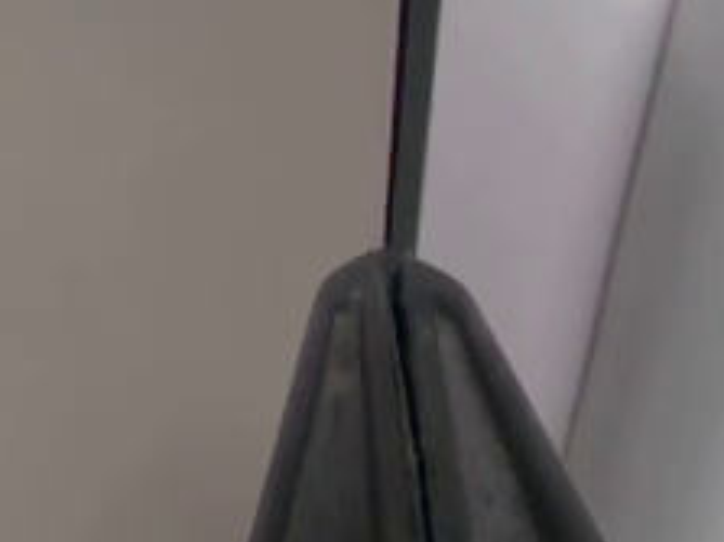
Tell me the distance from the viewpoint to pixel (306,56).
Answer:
Close to 0.284 metres.
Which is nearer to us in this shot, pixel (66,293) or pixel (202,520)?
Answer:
Pixel (66,293) is closest.
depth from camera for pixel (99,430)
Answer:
Maybe 0.356 metres.
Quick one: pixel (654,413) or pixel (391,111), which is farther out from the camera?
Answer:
That's pixel (654,413).
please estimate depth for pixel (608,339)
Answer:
It's about 0.591 metres away.
